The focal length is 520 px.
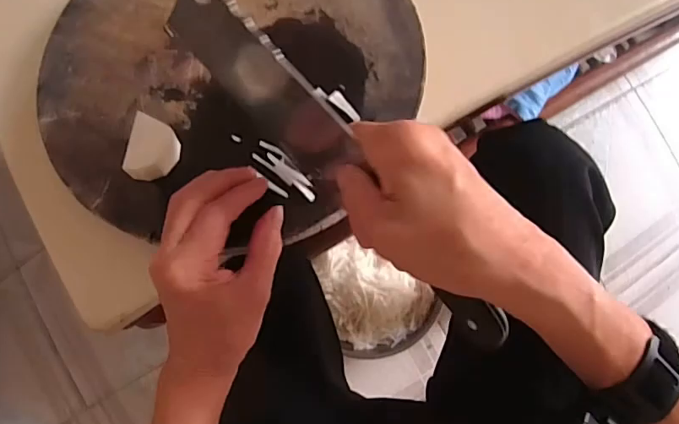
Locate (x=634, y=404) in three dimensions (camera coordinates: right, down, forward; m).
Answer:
(0.158, 0.090, 0.227)

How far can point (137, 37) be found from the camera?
38.6 centimetres

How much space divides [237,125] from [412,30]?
153 millimetres

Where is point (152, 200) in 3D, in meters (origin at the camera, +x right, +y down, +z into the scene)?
(-0.133, -0.011, 0.356)

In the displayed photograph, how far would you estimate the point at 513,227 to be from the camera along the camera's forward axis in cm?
23.1

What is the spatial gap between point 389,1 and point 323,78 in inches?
3.46

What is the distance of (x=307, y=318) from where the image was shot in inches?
22.73

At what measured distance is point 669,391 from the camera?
219mm

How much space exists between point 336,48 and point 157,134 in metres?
0.146

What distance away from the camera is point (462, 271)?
0.228 meters

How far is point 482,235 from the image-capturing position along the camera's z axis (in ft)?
0.743

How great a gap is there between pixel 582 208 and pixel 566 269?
0.607 ft

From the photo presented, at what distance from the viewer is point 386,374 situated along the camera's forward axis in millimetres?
805

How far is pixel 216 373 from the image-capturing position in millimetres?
311

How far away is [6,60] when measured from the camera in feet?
2.912

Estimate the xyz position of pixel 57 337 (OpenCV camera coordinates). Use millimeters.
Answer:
(-521, 218, 842)
